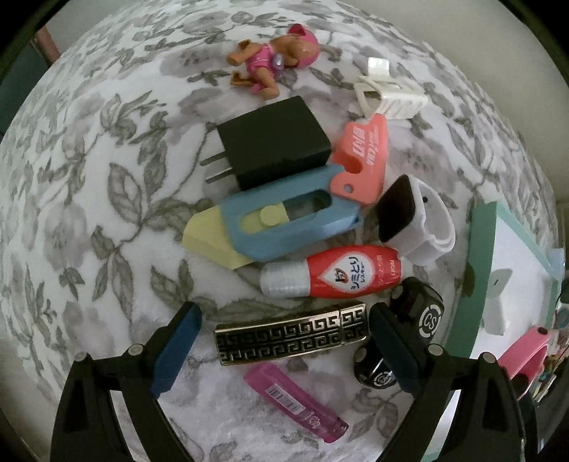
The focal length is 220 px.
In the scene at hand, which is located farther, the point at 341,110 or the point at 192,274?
the point at 341,110

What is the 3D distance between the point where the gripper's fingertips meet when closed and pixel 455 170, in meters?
0.181

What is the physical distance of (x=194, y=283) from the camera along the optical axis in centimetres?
11.4

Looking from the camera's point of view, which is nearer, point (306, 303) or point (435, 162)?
point (306, 303)

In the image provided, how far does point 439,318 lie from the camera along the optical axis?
3.83 inches

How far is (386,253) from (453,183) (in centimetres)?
11.1

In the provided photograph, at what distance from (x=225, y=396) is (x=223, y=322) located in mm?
50

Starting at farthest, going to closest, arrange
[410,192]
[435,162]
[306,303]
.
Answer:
[435,162] > [306,303] > [410,192]

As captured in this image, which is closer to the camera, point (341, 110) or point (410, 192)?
point (410, 192)

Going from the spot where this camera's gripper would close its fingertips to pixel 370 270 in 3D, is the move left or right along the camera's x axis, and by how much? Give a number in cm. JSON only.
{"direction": "right", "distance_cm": 4.5}

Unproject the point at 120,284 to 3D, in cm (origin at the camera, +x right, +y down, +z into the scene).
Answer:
(-10.4, 2.6, 10.9)

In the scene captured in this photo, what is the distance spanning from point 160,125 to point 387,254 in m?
0.171

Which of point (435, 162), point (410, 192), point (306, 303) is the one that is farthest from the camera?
point (435, 162)

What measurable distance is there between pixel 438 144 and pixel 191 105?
0.205m

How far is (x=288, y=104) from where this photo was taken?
0.102 m

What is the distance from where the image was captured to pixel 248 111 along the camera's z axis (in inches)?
5.12

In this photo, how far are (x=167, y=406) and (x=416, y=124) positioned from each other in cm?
29.0

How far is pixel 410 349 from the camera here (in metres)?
0.067

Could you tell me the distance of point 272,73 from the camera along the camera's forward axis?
0.396ft

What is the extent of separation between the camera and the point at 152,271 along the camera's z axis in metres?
0.113

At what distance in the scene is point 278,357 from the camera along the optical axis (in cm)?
9.8

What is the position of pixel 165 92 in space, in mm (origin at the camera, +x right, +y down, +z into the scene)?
(-97, -124, 127)

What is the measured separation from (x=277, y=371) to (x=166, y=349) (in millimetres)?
62

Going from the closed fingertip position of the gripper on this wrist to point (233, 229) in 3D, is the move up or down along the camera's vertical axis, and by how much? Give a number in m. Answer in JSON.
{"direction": "up", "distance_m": 0.042}

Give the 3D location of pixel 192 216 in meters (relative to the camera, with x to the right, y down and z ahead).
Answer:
(-0.048, -0.014, 0.109)

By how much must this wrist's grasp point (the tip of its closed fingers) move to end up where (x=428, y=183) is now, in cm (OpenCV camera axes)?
(11.1, -8.1, 0.5)

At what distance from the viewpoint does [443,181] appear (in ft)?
0.451
